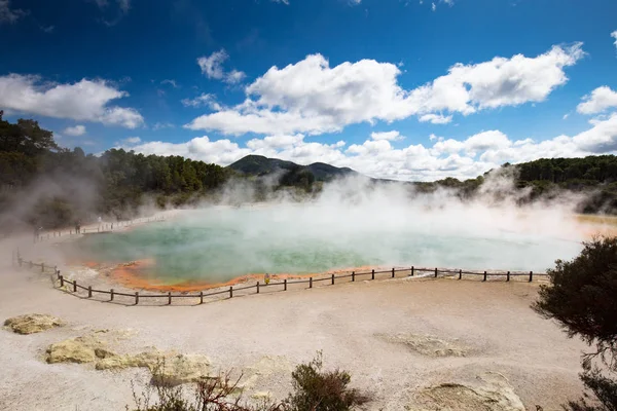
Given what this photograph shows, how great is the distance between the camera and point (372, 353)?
856cm

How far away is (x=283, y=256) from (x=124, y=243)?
14.7m

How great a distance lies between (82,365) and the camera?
7848mm

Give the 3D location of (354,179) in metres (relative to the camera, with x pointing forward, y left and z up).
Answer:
(72.69, -10.35, 5.93)

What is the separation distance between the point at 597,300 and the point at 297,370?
17.4 ft

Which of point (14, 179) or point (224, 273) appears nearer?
point (224, 273)

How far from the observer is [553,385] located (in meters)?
7.08

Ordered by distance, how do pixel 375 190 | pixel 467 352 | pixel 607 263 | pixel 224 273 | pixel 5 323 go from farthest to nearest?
pixel 375 190
pixel 224 273
pixel 5 323
pixel 467 352
pixel 607 263

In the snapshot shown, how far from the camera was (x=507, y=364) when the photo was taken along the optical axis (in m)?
7.95

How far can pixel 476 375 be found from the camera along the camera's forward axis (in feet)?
24.3

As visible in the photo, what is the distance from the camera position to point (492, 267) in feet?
63.5

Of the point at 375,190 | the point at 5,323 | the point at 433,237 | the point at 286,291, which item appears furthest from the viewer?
the point at 375,190

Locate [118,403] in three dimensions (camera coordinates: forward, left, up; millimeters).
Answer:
(6512, 3842, -4009)

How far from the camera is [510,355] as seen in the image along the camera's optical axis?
27.8ft

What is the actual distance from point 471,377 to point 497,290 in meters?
7.75

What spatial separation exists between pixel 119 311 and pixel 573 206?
5031 centimetres

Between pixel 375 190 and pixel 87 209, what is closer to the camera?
pixel 87 209

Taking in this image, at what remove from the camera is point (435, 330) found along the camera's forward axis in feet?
32.7

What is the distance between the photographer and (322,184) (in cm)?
7712

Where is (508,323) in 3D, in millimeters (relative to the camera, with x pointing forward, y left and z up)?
(10469, -6512, -3834)

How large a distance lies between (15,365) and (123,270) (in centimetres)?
1186

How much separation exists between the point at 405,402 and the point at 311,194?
62.2 meters
